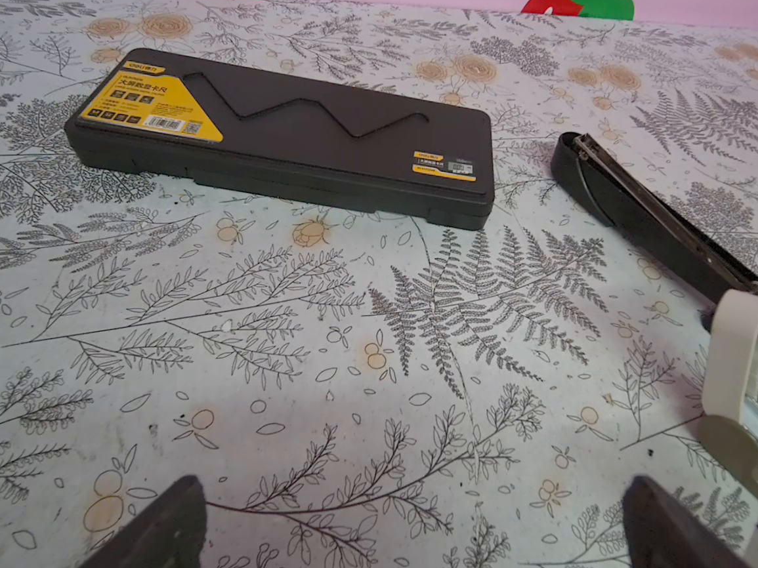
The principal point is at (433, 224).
camera frame (x right, y down, z forward): where is the yellow label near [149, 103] relative to the fingertip point, in centimetres?
-16.0, -13.1, 17.0
